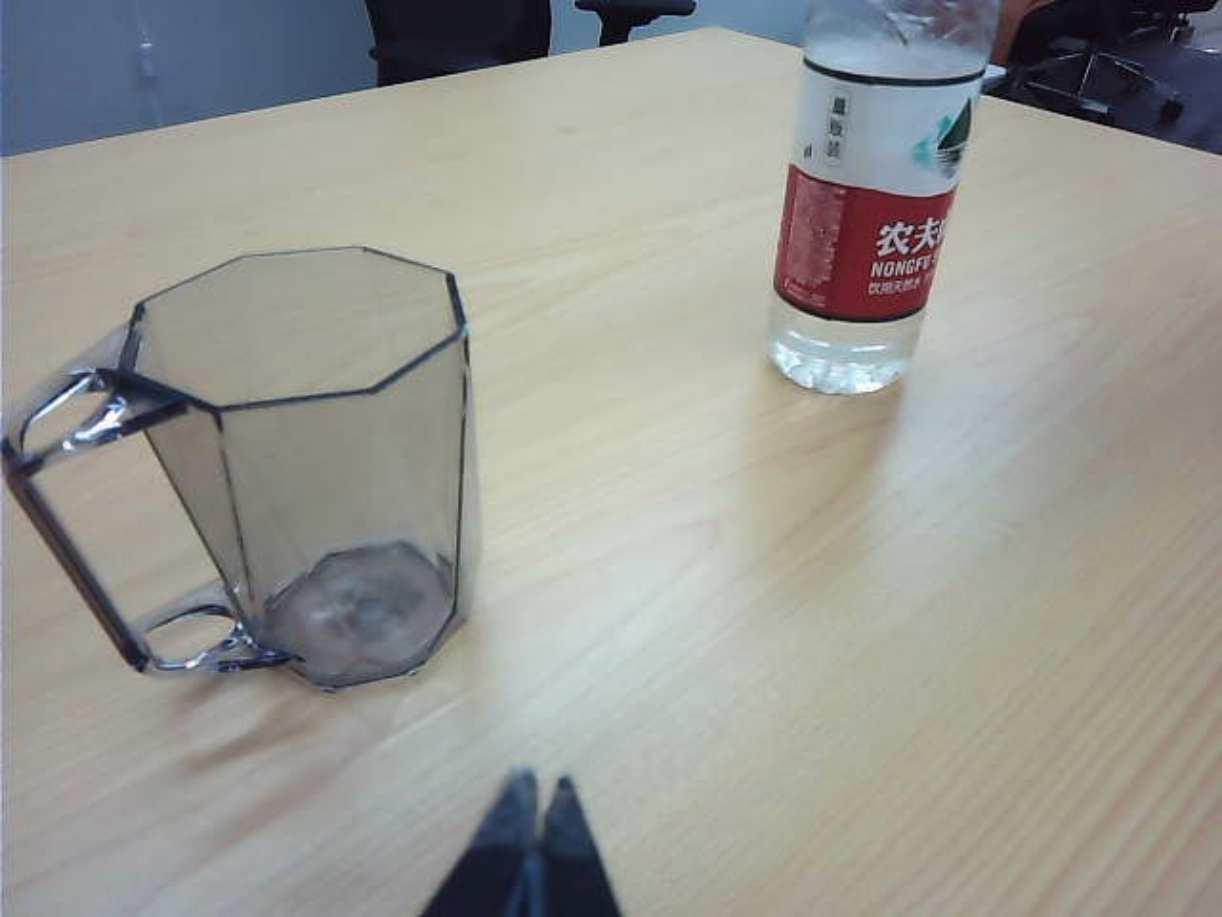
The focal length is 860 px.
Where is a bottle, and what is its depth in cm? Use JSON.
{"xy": [892, 71], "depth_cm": 29.3}
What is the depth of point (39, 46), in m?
1.490
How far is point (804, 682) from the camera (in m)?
0.253
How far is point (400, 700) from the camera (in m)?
0.246
